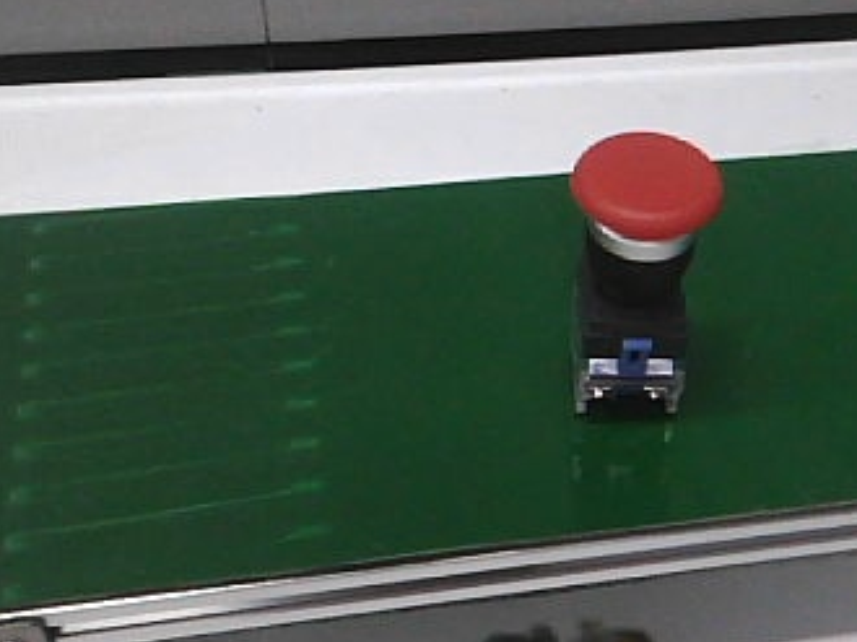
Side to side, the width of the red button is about 36 mm.
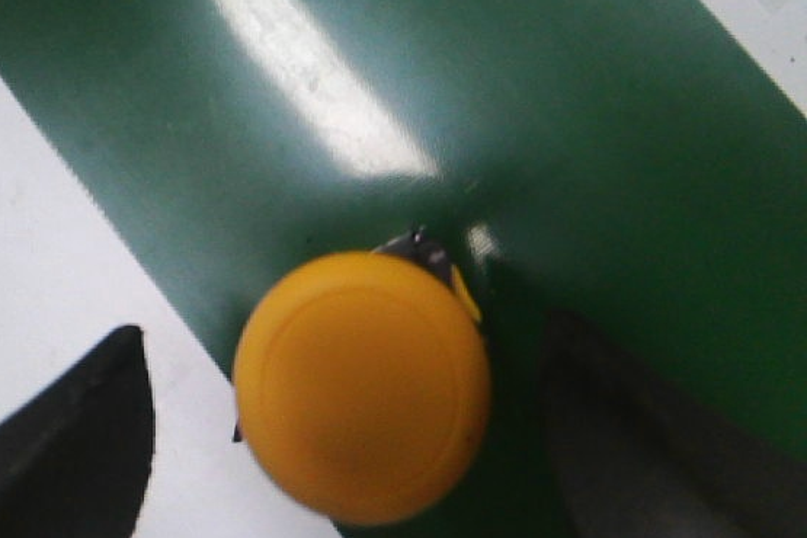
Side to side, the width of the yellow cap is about 32 mm.
